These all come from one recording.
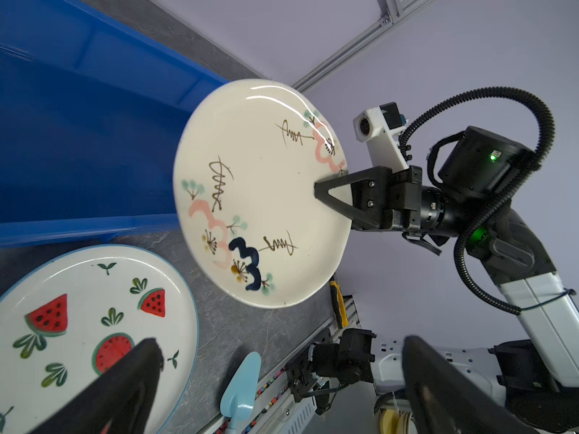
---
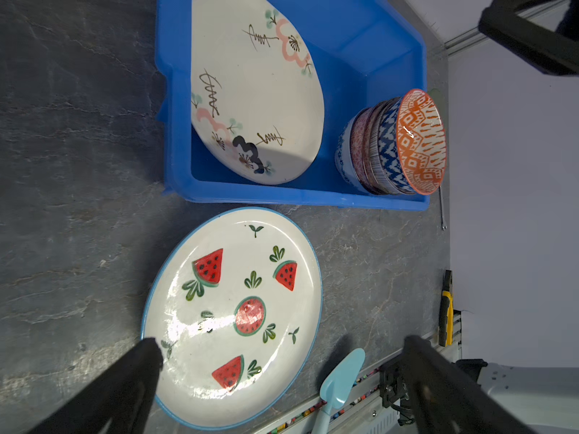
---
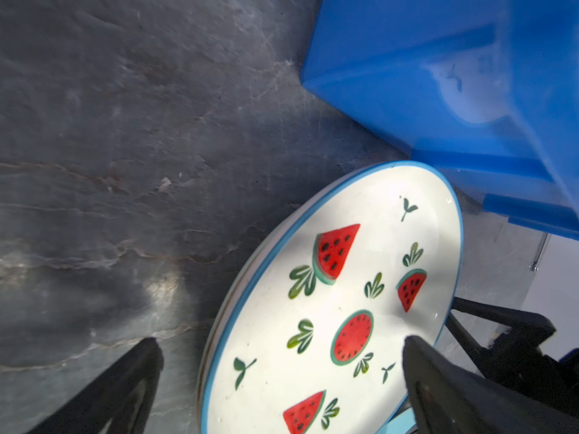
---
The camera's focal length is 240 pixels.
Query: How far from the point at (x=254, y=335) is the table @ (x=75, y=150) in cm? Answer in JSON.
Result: {"answer_cm": 10.1}
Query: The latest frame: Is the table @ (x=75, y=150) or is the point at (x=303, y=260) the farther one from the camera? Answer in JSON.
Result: {"answer": "point at (x=303, y=260)"}
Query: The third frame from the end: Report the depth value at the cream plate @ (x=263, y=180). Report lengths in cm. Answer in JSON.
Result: {"answer_cm": 23.4}
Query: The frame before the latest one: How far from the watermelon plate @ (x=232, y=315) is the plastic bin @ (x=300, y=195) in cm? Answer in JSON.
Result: {"answer_cm": 14.0}
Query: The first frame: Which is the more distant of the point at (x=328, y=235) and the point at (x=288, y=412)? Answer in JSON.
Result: {"answer": "point at (x=288, y=412)"}
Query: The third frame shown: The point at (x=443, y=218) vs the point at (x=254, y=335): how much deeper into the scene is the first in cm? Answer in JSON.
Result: {"answer_cm": 6.1}
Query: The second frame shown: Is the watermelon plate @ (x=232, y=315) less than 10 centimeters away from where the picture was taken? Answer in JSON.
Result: {"answer": false}
